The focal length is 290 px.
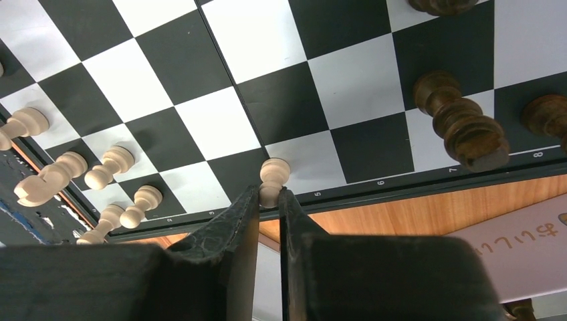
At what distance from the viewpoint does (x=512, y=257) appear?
15.7 centimetres

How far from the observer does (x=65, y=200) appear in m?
0.247

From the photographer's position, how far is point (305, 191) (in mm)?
166

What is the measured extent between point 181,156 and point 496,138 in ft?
0.482

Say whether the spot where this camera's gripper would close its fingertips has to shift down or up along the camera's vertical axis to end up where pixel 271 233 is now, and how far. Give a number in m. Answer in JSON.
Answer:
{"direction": "down", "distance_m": 0.040}

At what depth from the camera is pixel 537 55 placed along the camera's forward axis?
0.110 m

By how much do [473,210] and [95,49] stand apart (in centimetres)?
23.2

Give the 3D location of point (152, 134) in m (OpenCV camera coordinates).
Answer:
(-0.072, -0.014, 0.161)

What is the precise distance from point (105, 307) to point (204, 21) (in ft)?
0.395

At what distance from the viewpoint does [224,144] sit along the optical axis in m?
0.157

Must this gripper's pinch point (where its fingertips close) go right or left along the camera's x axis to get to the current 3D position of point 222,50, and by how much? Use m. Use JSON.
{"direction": "left", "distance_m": 0.020}

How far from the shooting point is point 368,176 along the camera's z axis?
0.502 ft

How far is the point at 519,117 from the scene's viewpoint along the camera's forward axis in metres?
0.124

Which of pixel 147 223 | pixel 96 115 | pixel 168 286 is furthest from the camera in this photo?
pixel 147 223

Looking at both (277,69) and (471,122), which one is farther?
(277,69)

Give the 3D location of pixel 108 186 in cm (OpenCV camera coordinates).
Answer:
(-11.6, 1.9, 19.3)

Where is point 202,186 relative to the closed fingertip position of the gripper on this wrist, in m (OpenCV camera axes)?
(-0.042, -0.001, 0.028)

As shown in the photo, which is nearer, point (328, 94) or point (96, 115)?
point (328, 94)

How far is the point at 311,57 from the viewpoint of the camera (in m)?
0.124

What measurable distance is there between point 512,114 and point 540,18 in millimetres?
38

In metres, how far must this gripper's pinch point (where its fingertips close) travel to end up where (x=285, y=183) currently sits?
0.019

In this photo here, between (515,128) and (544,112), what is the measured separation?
1.4 centimetres

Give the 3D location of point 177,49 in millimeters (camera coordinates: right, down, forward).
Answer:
(-48, -50, 132)

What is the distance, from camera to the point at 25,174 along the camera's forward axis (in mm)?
234

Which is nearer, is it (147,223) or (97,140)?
(97,140)

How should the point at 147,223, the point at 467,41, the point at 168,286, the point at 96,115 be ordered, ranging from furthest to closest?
the point at 147,223 → the point at 96,115 → the point at 467,41 → the point at 168,286

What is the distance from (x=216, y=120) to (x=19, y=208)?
244 millimetres
